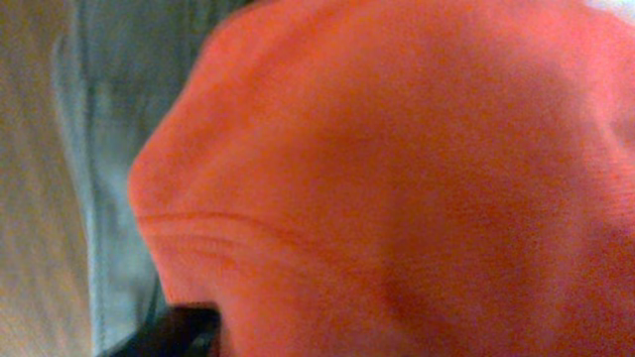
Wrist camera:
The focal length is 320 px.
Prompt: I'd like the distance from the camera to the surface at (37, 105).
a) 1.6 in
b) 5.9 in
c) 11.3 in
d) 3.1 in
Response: b

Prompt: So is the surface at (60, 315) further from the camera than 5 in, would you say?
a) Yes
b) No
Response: a

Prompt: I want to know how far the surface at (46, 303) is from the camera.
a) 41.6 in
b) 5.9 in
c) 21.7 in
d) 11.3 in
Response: b

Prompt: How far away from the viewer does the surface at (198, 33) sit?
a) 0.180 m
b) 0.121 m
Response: b

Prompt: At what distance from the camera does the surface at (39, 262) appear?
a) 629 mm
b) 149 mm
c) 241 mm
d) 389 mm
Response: b

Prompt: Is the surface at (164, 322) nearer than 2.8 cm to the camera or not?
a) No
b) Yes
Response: a

